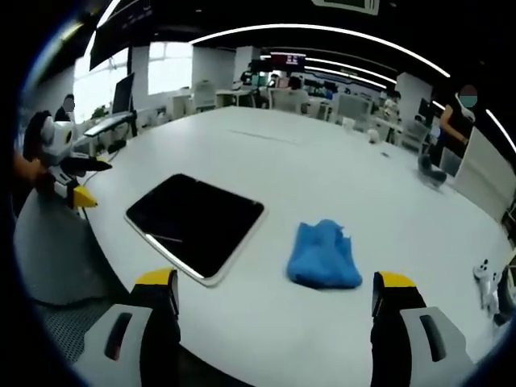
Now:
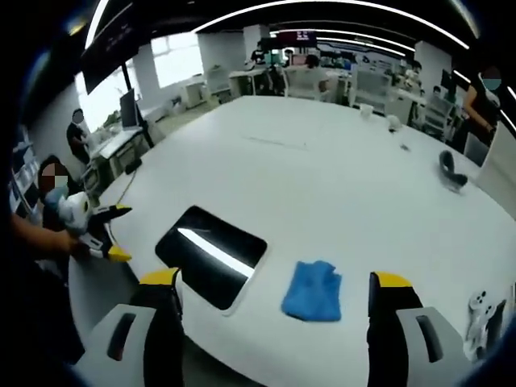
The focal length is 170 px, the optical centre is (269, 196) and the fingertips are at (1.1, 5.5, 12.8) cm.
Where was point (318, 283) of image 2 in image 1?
[329, 242]
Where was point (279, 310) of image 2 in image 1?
[283, 275]
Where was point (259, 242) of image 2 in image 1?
[254, 204]
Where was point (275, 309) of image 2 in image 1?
[277, 274]
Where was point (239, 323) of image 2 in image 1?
[230, 295]
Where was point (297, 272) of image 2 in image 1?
[301, 232]
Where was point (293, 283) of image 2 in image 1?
[298, 244]
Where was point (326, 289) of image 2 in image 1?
[338, 250]
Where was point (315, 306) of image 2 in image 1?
[329, 269]
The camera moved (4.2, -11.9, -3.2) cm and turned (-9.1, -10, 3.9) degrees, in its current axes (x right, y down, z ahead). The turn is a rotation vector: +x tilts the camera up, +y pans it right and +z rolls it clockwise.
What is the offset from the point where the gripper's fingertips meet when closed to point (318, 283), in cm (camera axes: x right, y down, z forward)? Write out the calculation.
Match in image 1: (329, 242)
Lens distortion: too large to triangulate
Depth by eye ~ 23.7 cm
Right of the camera ~ 7.7 cm
Down from the camera ~ 13.7 cm
Offset = (right, down, depth) - fingertips = (7.7, 13.7, 23.7) - (1.1, 5.5, 12.8) = (6.6, 8.2, 10.9) cm
Would closing now pinch that exact spot? no
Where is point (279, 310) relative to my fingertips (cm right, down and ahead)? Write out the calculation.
Match in image 1: (283, 275)
Lens distortion: too large to triangulate
Depth by eye ~ 23.2 cm
Right of the camera ~ 1.7 cm
Down from the camera ~ 18.4 cm
Offset = (right, down, depth) - fingertips = (1.7, 18.4, 23.2) - (1.1, 5.5, 12.8) = (0.6, 12.9, 10.4) cm
Would closing now pinch that exact spot? no
